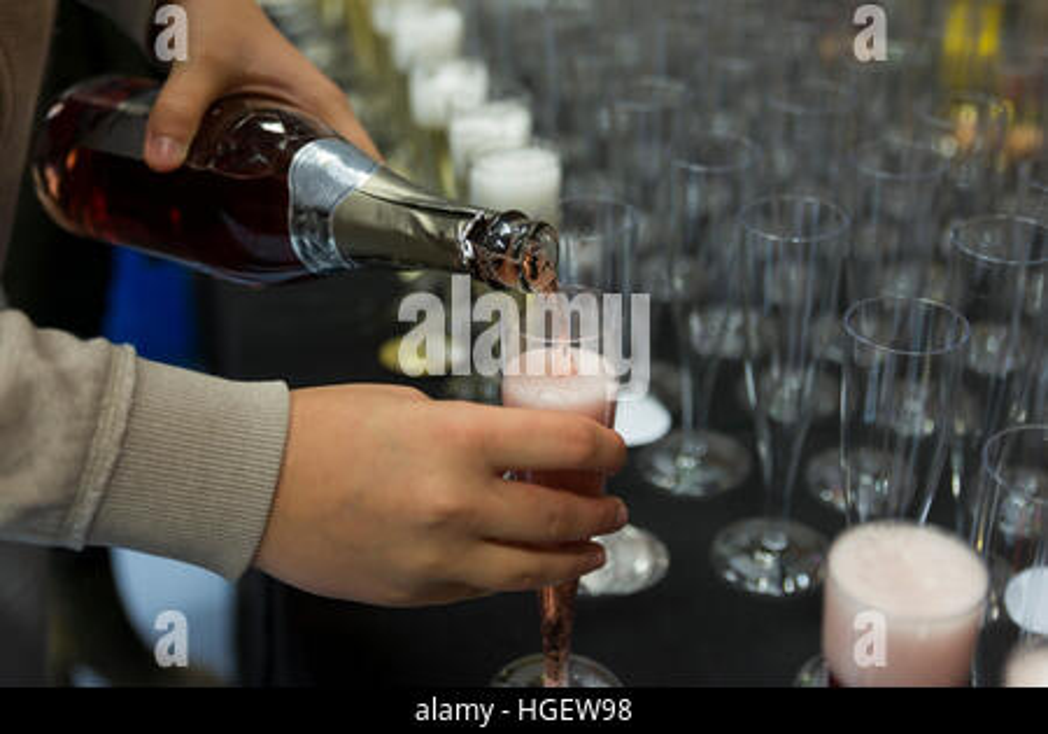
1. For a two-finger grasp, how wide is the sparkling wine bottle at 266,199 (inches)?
3.8
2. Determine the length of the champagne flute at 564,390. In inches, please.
7.3
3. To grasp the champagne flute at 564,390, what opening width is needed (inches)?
1.9
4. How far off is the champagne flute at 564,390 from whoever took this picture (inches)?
33.1
